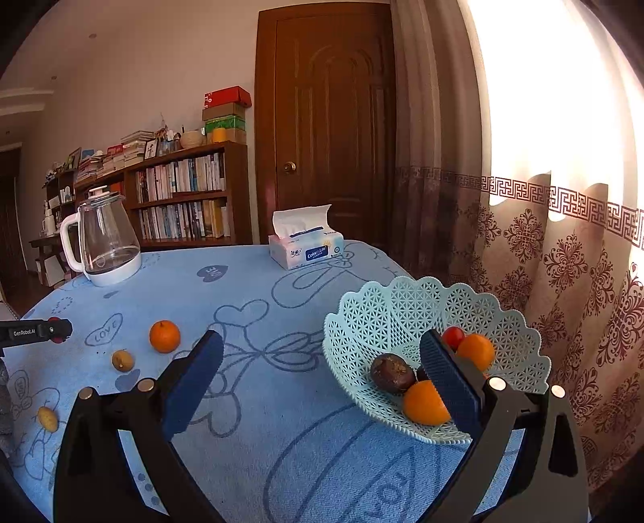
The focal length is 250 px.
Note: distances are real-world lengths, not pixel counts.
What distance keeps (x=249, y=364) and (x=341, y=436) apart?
0.396 feet

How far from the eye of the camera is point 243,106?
1.169 metres

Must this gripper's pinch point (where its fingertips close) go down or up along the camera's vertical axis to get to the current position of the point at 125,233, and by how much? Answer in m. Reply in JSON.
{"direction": "up", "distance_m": 0.101}

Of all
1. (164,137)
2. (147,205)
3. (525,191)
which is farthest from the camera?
(147,205)

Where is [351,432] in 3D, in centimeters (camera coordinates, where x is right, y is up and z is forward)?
(2.5, -13.2, 16.0)

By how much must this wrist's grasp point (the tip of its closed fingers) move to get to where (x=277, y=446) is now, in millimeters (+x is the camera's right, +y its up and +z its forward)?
(-33, -102, 19)

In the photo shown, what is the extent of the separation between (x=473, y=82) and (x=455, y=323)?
0.911 metres

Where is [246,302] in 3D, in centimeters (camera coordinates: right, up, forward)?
(-10.6, -5.6, 34.3)

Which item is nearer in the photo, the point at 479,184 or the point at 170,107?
the point at 479,184

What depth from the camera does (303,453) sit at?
0.467 feet

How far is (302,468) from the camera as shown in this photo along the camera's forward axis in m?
0.131

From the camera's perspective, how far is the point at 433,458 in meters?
0.125

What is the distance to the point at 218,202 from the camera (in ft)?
4.075

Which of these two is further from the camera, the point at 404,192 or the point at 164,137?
the point at 164,137

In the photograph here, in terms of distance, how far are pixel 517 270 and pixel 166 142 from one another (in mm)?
1757

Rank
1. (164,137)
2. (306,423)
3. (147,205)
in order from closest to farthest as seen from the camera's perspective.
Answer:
(306,423)
(164,137)
(147,205)

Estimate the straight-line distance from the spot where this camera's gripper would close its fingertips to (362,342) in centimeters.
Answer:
12.5

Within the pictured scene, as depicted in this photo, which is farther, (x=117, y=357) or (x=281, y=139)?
(x=281, y=139)

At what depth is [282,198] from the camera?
1.398 m

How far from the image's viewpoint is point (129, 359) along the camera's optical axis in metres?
0.200

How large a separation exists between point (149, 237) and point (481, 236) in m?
1.815

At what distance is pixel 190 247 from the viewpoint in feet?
4.345

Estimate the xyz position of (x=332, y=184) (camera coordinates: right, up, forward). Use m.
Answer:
(0.071, 0.445, 1.344)

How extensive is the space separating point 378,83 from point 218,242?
1.282m

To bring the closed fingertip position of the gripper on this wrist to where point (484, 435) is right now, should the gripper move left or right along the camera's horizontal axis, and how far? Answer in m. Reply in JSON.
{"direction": "right", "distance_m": 0.043}

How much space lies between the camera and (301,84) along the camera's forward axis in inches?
45.10

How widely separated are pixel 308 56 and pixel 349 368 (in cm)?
157.1
